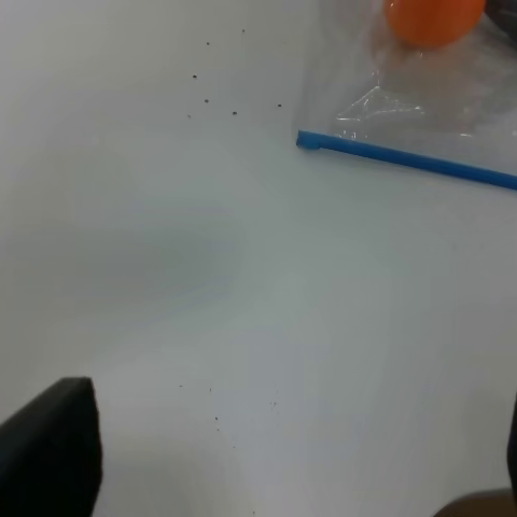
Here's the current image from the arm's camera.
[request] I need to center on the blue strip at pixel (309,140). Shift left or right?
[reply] right
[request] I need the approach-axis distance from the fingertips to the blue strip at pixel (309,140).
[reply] 34 cm
